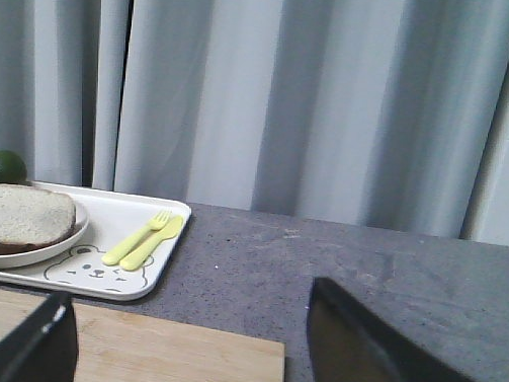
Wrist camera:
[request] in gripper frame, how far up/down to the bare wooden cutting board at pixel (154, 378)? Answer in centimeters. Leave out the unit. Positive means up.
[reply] -20.7
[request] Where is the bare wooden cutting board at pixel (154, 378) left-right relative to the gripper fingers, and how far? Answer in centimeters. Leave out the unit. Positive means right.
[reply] -2.9
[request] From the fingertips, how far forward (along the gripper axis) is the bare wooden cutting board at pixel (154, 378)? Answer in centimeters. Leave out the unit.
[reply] 21.4
